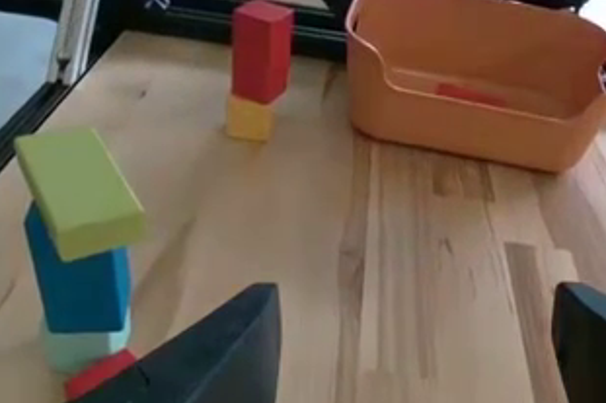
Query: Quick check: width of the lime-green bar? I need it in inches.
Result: about 1.1 in
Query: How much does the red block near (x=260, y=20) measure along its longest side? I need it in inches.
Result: about 2.6 in
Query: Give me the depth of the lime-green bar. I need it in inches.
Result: about 8.8 in
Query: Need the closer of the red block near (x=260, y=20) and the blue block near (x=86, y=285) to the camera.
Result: the blue block
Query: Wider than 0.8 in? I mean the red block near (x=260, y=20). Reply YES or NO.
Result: YES
